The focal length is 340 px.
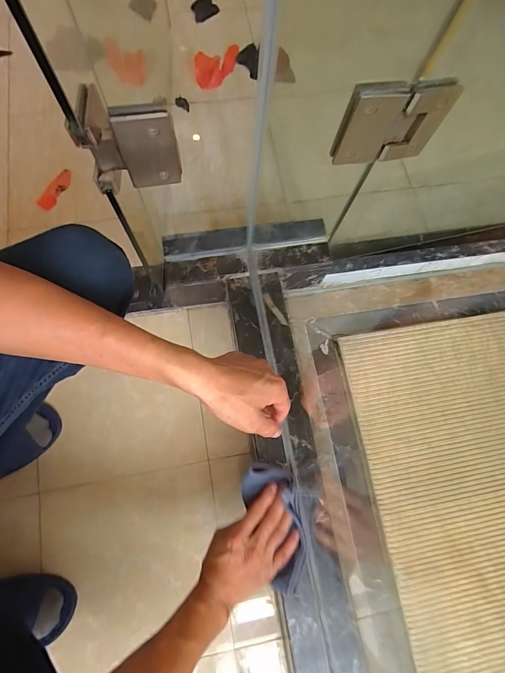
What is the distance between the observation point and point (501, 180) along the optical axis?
78.7 cm

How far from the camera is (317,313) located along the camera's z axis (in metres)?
0.725

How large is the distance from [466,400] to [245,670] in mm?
609

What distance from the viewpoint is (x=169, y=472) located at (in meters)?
0.628

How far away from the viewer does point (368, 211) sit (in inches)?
29.37

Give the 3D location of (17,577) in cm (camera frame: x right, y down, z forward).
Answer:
(-38.4, 39.3, 55.8)

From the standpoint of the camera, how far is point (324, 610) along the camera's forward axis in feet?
1.528

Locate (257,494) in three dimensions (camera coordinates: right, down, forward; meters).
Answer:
(0.007, 0.224, 0.486)

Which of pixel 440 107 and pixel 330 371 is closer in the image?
pixel 440 107

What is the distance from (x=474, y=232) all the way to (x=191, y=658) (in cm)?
88.6

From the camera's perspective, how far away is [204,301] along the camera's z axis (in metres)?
0.678

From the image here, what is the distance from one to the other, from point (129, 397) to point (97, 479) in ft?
0.503

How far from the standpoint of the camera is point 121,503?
0.608 metres

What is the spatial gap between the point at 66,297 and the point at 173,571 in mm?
503

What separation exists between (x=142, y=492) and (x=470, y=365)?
0.678 meters

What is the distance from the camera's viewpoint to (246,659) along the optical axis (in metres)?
0.559

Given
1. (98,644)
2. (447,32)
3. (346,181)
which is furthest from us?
(346,181)

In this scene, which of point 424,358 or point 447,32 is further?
point 424,358

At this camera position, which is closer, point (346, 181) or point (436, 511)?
point (436, 511)

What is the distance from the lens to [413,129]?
0.388m

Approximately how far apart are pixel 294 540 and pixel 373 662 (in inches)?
12.62

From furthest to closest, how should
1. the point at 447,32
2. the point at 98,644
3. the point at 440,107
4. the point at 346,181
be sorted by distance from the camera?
the point at 346,181
the point at 98,644
the point at 440,107
the point at 447,32

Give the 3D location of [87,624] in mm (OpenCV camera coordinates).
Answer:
(-268, 467, 555)
